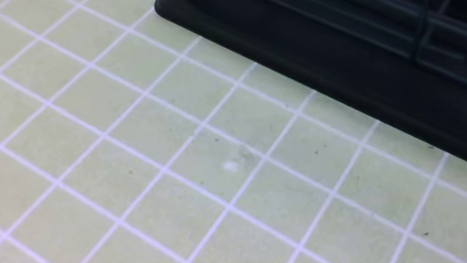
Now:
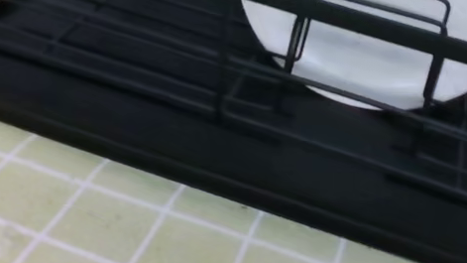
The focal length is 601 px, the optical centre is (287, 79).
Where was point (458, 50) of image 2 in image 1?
out of view
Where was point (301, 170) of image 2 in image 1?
out of view
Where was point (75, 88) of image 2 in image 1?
[287, 24]
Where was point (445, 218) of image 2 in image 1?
out of view
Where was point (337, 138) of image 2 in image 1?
out of view
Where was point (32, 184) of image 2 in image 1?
[256, 110]
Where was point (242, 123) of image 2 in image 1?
[434, 66]
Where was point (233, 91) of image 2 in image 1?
[427, 32]
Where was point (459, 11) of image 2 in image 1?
out of view
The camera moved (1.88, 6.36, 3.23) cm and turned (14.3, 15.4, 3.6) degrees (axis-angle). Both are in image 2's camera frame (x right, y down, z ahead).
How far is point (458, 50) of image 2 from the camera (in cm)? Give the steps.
Same point in image 1: out of view, so can't triangulate
Depth: about 28.7 cm
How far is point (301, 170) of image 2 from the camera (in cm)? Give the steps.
Same point in image 1: out of view, so can't triangulate
Depth: about 35.4 cm
